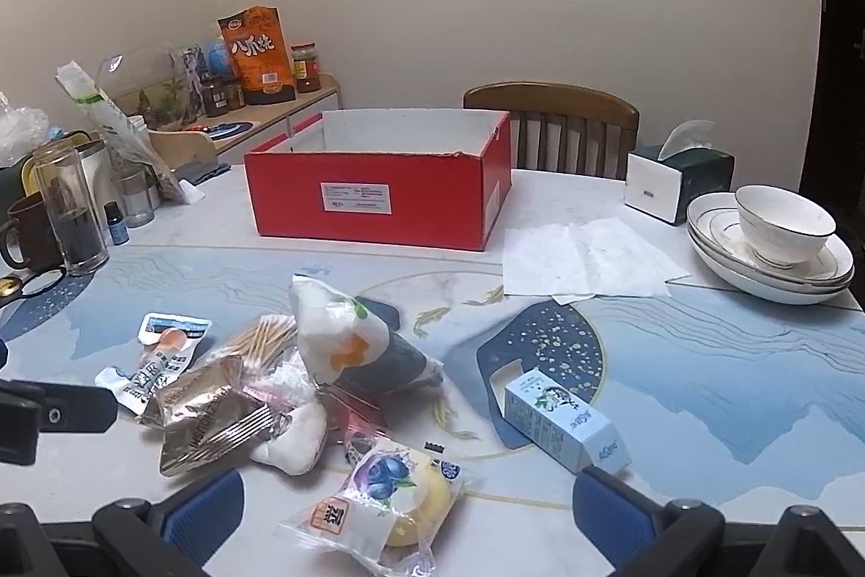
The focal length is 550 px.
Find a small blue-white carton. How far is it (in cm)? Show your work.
Position in the image: (558, 421)
Edges: (545, 452), (586, 402)
Size in pixels = √((586 − 545)² + (452 − 402)²) = 65 px
Physical size ≈ 4.2 cm
Distance = focal length × physical size ÷ size in pixels = 550 × 4.2 ÷ 65 = 35.5 cm
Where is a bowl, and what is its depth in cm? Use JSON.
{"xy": [775, 248], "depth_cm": 43.8}
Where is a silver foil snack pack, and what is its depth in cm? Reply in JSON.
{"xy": [207, 424], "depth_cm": 33.8}
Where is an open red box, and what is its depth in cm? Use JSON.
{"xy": [383, 190], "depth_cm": 56.4}
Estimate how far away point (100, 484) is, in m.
0.34
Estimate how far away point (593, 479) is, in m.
0.12
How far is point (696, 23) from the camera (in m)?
1.02
